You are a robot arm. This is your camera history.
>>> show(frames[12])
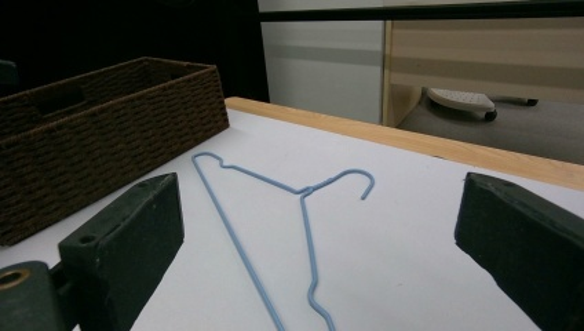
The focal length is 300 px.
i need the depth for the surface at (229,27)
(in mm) 1435
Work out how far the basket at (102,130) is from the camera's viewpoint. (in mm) 410
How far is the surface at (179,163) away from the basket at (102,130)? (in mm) 122
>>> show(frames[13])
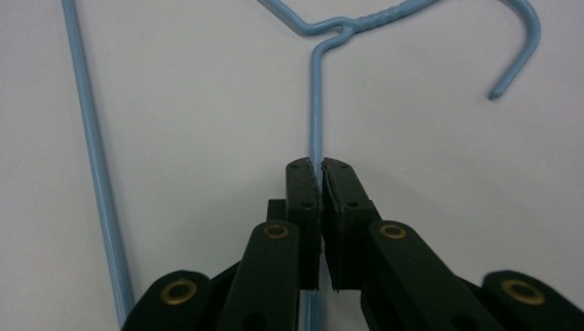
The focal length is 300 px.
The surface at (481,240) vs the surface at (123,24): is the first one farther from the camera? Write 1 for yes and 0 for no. 0
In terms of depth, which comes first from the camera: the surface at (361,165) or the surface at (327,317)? surface at (327,317)
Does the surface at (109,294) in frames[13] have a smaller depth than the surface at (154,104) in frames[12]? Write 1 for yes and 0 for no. 1
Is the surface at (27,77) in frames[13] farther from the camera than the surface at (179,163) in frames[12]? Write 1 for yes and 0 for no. 0
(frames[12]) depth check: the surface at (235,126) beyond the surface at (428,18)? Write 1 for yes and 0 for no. 0
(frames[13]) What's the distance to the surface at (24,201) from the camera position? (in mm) 114
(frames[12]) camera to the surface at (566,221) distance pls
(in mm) 65
